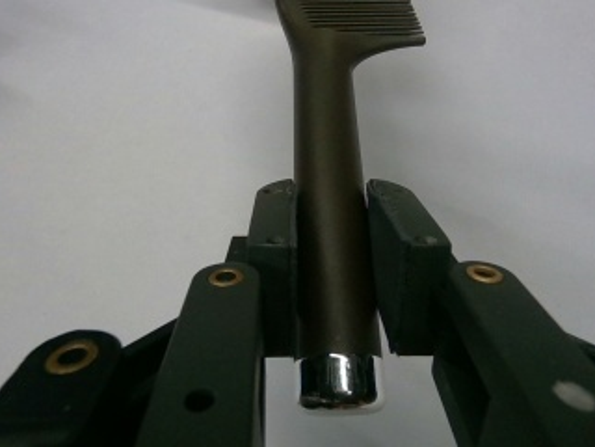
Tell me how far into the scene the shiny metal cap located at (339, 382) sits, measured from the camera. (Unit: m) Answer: 0.073 m.
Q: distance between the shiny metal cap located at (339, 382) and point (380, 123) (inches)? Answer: 6.2 in.
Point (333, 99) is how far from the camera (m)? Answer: 0.103 m.
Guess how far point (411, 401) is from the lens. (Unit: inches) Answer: 5.5 in.
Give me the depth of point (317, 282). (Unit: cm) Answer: 8.2 cm.
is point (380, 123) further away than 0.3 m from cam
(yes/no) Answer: No.
